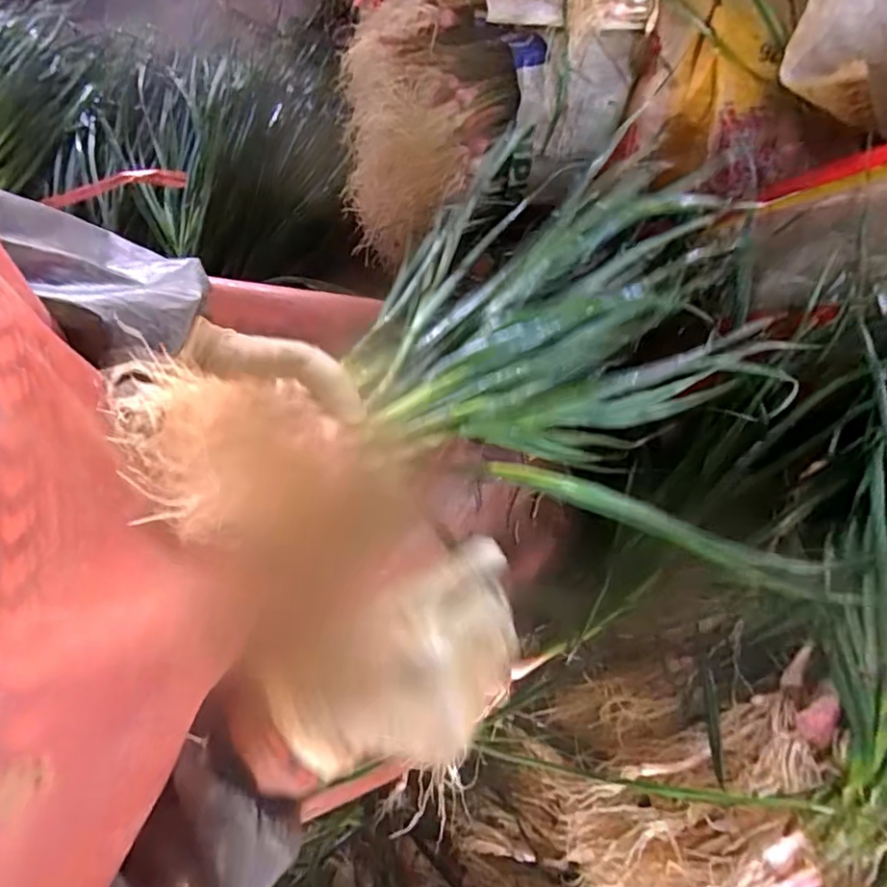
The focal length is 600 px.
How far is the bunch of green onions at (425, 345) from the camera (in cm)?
37.5
